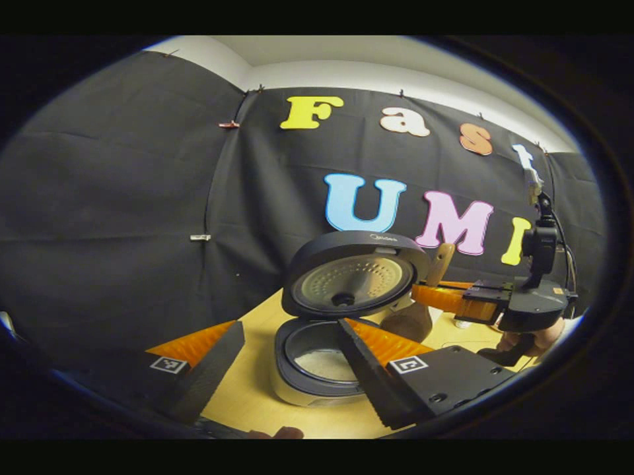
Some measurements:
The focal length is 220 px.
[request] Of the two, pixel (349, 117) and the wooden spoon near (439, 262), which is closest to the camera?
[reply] the wooden spoon near (439, 262)
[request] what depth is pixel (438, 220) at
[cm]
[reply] 78.7 centimetres
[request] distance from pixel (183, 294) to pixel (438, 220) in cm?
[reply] 126.4 centimetres
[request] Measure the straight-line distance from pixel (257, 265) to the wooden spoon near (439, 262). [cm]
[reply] 81.2 centimetres
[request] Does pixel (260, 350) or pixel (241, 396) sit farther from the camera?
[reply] pixel (260, 350)
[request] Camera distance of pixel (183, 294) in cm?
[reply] 88.1 centimetres
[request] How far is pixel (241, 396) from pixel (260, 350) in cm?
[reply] 16.3 centimetres
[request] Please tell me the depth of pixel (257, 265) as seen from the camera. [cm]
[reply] 97.8 centimetres
